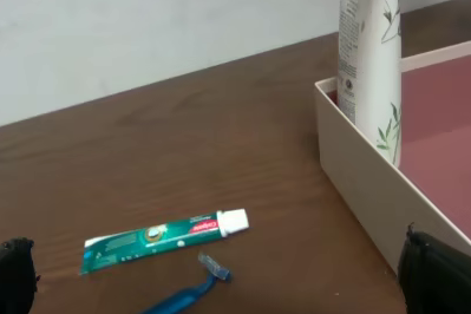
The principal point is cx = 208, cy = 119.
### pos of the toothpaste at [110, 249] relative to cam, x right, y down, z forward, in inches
-3.3, 4.4, 12.7

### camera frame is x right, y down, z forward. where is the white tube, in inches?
3.9, -2.6, 9.3

